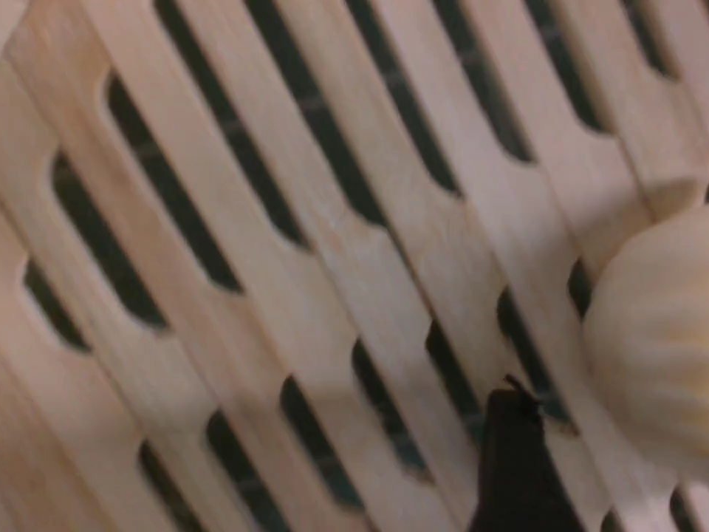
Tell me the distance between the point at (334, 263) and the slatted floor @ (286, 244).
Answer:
roughly 0.010m
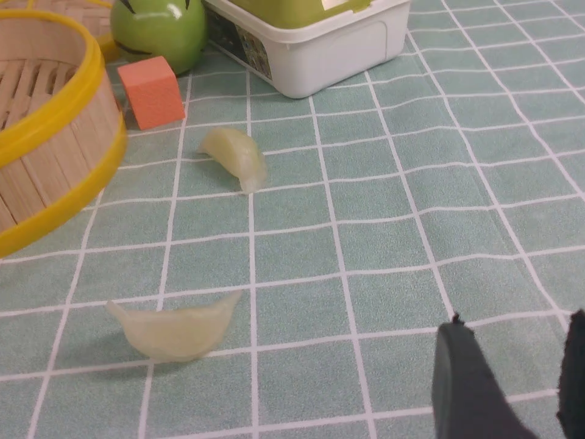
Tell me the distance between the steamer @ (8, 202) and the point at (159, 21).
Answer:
roughly 0.189m
